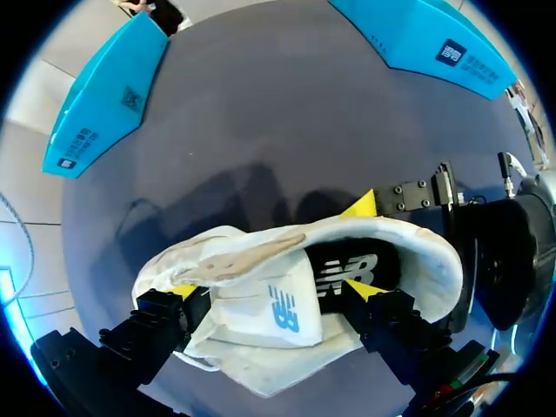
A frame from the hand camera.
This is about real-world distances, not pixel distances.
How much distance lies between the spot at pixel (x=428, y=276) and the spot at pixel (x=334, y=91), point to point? 211 mm
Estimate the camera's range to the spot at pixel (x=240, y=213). 188 mm
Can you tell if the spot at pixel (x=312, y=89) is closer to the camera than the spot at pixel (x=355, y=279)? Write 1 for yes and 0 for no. 0
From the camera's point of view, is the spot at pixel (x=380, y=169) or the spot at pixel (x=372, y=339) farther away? the spot at pixel (x=380, y=169)
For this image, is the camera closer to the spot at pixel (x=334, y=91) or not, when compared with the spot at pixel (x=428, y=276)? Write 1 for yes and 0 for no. 0
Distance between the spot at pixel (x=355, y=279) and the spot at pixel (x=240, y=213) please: 127 mm
